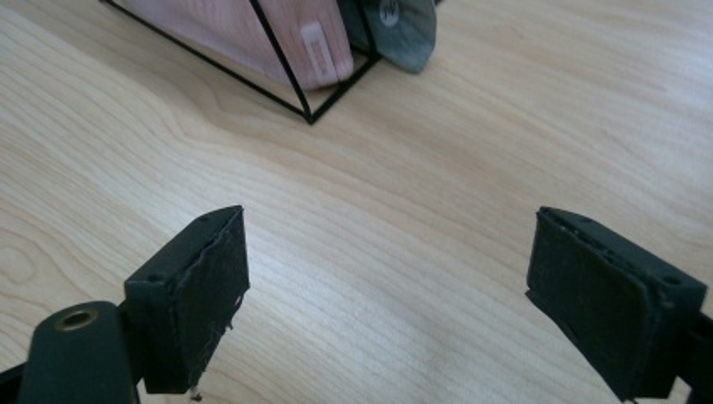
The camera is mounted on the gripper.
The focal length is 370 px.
The camera sees point (320,241) at a depth of 0.17m.
From where the picture was taken, point (681,297) is about 0.06m away.
From where the picture was taken, point (170,128) is about 0.20m away.
